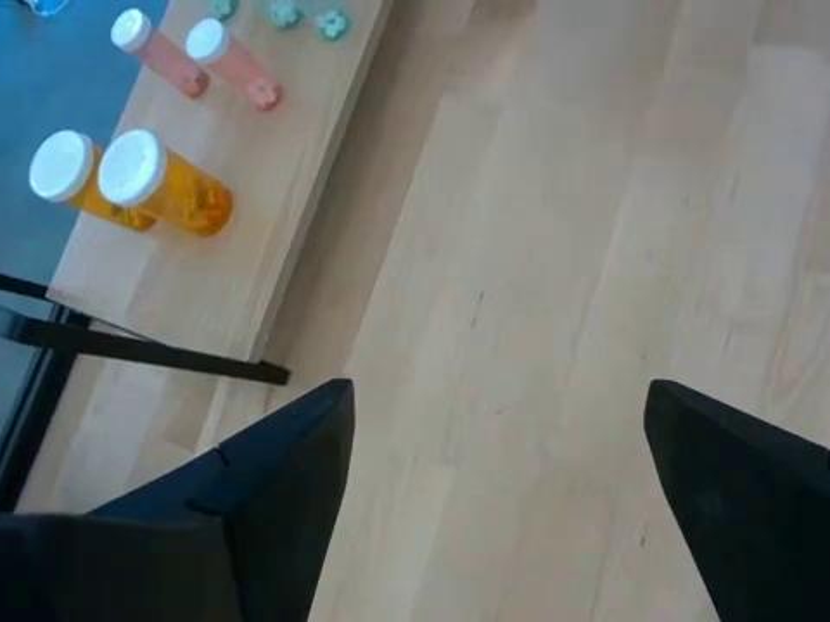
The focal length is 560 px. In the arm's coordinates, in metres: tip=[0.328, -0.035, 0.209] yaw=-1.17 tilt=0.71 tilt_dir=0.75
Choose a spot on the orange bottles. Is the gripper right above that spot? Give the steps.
Orange bottles: pixel (132, 178)
Where the gripper would land: (581, 468)
Gap right in the image ≈ -0.227 m
Gap up in the image ≈ 0.155 m
Image right, in the arm's axes = (cos(yaw), sin(yaw)) = (cos(-1.17), sin(-1.17)) = (0.390, -0.921)
Image up, in the arm's axes = (-sin(yaw), cos(yaw)) = (0.921, 0.390)
Move = gap right × image right + gap up × image up = -0.227 × (0.390, -0.921) + 0.155 × (0.921, 0.390) = (0.054, 0.270) m
New position = tip + move = (0.328, -0.035) + (0.054, 0.270) = (0.382, 0.235) m
Length of the move = √(0.054² + 0.270²) = 0.275 m
Lined up (within 0.02 m)? 0.275 ≥ 0.02, so no
